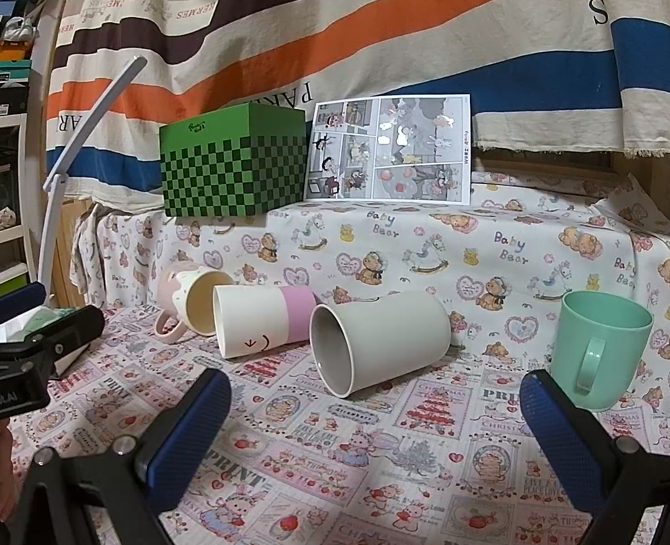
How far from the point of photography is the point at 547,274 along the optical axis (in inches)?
11.15

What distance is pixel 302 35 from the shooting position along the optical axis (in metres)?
0.431

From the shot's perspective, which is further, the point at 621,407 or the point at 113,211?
the point at 113,211

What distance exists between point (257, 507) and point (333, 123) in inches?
18.32

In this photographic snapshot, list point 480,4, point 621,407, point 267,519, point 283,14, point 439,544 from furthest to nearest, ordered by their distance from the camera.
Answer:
point 283,14 > point 480,4 > point 621,407 > point 267,519 > point 439,544

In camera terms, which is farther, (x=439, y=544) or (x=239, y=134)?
(x=239, y=134)

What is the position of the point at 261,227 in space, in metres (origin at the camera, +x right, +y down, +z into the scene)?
(-0.090, -0.054, 0.408)

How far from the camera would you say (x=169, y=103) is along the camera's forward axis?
0.475 meters

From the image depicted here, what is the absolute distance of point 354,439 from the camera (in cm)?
23.7

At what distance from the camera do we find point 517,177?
0.379 meters

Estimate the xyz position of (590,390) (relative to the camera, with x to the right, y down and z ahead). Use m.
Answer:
(0.203, 0.098, 0.208)

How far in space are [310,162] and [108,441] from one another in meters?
0.424

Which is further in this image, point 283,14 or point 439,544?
point 283,14

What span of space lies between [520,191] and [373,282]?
0.716ft

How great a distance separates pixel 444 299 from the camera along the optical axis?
34.4 centimetres

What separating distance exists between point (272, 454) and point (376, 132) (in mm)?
401

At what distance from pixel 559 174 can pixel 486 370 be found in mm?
272

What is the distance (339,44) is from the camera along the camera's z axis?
426mm

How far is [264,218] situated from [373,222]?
0.137 m

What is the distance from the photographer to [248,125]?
0.352 metres

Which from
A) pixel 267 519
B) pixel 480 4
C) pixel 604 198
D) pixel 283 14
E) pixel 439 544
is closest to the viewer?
pixel 439 544

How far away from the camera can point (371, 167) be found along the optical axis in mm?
439

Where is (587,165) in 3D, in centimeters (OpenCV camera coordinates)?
(33.1, -14.4, 34.8)
